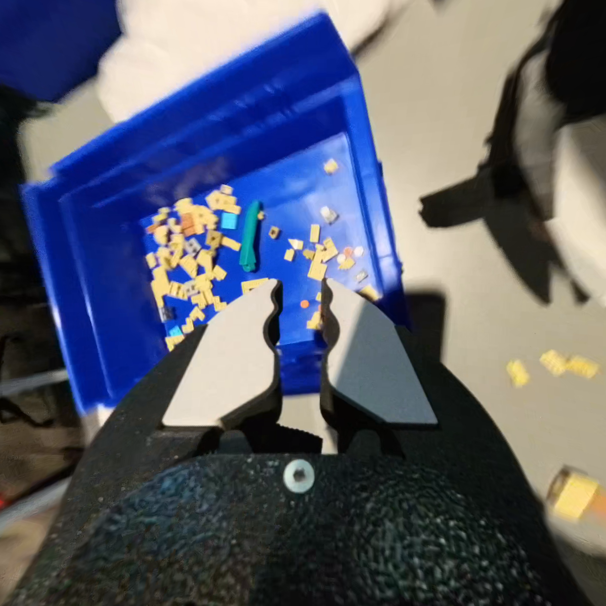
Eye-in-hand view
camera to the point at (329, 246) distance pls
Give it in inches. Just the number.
9.6
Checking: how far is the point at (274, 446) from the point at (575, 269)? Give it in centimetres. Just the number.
27.7
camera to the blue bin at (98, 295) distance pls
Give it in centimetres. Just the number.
25.9
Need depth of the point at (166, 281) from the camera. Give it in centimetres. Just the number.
30.6
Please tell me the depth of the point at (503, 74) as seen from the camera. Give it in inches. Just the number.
7.6
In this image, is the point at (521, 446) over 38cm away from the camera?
No.
